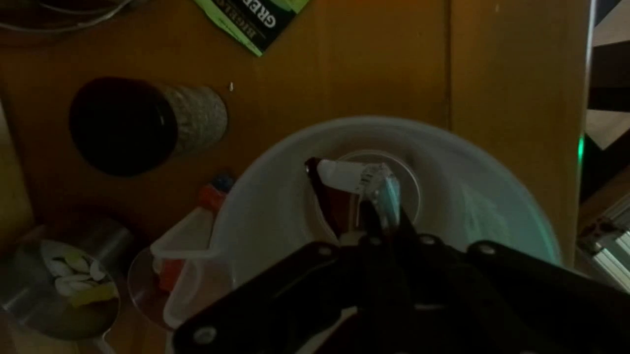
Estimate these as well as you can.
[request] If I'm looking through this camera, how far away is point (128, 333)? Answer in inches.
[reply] Around 11.5 in.
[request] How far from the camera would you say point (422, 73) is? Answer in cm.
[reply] Around 22.7 cm.
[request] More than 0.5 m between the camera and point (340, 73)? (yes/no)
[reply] No.
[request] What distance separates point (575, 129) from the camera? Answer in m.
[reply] Around 0.226 m.
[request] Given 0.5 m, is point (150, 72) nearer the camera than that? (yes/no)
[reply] Yes.
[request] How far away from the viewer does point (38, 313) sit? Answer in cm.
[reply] Around 27.1 cm.
